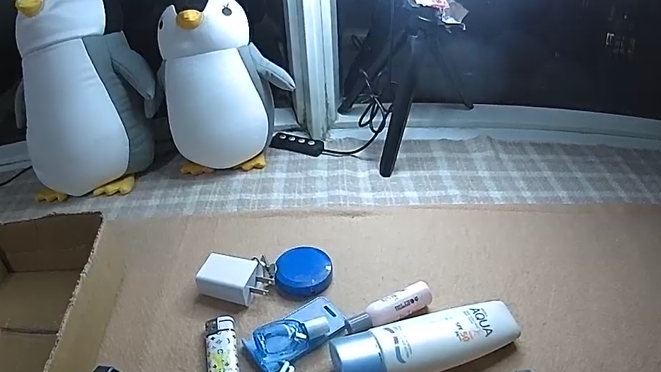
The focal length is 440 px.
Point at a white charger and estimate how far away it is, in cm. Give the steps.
Location: (229, 278)
Endpoints: (195, 277), (273, 283)
Size in the image = √((273 - 195)² + (283 - 277)²) = 78 px
True size ≈ 6.6 cm
Distance from the camera = focal length × true size / size in the image = 440 × 6.6 / 78 = 37.2 cm
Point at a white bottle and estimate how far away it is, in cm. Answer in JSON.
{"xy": [422, 346], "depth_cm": 29.0}
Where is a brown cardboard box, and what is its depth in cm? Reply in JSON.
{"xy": [9, 342], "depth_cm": 33.2}
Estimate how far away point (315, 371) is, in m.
0.312
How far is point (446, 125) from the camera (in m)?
0.567
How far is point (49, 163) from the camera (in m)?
0.468
